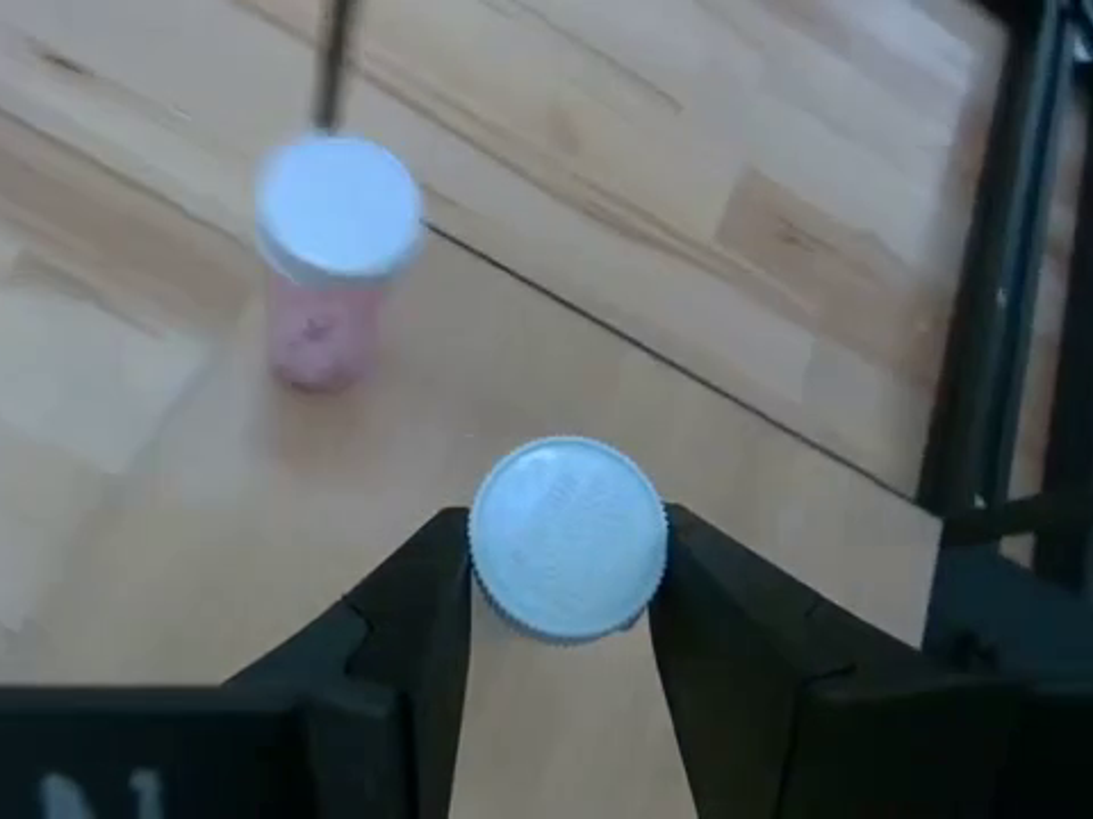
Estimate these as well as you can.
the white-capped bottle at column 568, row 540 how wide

About 0.025 m across.

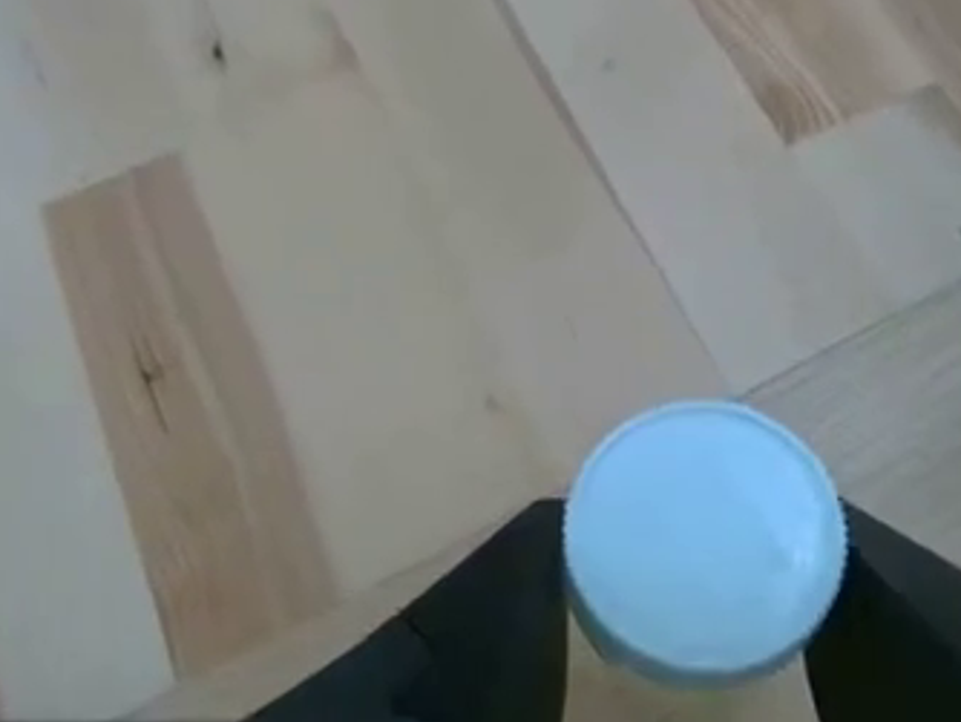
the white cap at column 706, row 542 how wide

About 0.028 m across.

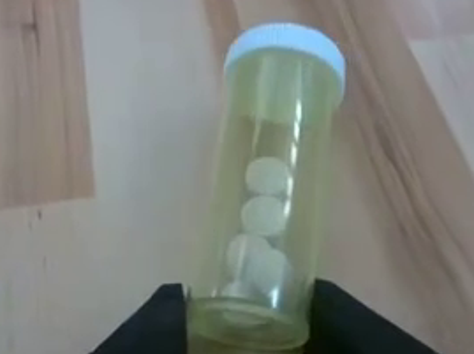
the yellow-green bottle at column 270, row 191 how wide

About 0.023 m across.

